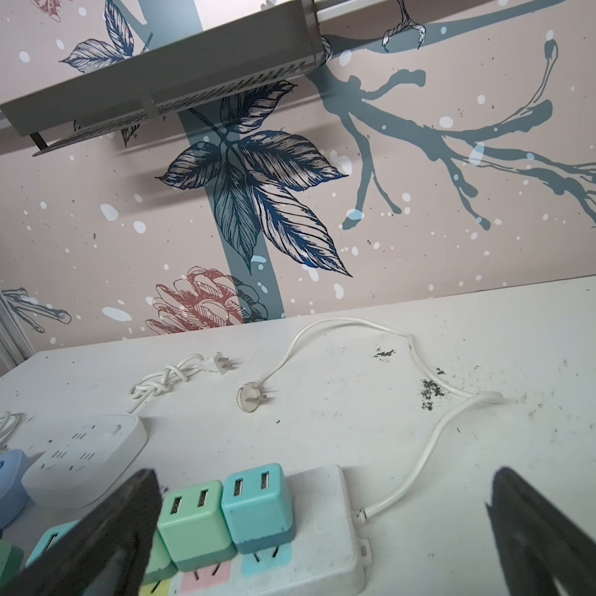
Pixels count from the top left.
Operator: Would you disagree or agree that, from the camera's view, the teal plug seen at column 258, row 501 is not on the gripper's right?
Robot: agree
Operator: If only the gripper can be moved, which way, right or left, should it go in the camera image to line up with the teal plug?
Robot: left
